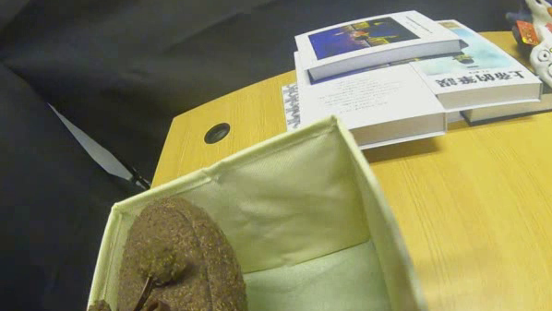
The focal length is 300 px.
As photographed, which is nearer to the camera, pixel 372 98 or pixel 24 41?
pixel 372 98

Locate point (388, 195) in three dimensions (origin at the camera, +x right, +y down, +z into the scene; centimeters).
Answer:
(12.7, 4.5, 32.4)

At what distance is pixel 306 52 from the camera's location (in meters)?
0.452

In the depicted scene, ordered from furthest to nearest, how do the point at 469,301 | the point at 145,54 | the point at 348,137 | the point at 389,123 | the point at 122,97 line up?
the point at 122,97 > the point at 145,54 > the point at 389,123 > the point at 469,301 > the point at 348,137

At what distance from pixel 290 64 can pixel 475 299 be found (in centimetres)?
63.0

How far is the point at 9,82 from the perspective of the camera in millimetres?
575

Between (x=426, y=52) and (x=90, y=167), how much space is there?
0.900 metres

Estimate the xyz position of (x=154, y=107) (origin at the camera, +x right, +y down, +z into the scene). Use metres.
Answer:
(-0.314, -0.161, 0.762)

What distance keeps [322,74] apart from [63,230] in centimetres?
72.8

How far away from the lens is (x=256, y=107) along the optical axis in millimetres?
570

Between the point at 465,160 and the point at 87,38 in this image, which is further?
the point at 87,38

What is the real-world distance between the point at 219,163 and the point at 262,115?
33.6 cm

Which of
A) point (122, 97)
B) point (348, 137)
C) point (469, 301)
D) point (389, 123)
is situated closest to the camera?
point (348, 137)

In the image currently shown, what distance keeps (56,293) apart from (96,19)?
2.554 feet

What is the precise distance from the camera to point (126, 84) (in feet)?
2.299

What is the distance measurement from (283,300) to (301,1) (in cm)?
63.8

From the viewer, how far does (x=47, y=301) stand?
49.0 centimetres

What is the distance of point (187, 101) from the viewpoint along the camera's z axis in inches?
29.50

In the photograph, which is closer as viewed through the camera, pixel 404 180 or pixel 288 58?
pixel 404 180

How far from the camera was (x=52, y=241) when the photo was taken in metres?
0.580

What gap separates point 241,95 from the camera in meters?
0.634

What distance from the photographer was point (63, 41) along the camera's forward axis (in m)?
0.577

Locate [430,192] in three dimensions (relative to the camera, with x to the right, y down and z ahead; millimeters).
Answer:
(173, 36, 305)
